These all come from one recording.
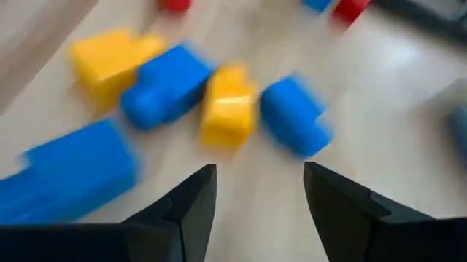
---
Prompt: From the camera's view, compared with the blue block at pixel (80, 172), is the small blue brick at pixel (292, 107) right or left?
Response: Right

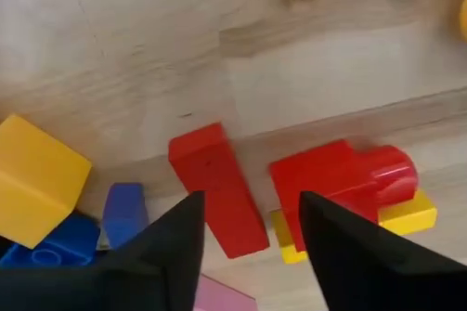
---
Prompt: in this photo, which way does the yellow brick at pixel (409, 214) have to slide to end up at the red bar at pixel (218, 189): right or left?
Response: Left

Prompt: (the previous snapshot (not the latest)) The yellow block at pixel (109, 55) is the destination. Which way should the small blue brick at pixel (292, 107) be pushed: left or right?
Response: Left

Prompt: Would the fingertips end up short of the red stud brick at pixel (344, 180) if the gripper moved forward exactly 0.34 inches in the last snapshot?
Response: Yes

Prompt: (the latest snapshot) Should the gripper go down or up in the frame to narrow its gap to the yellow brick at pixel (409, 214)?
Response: Down

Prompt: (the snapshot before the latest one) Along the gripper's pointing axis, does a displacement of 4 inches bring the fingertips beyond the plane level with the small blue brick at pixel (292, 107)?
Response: Yes

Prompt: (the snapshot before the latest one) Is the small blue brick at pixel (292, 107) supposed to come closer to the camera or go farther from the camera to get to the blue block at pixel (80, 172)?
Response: Closer

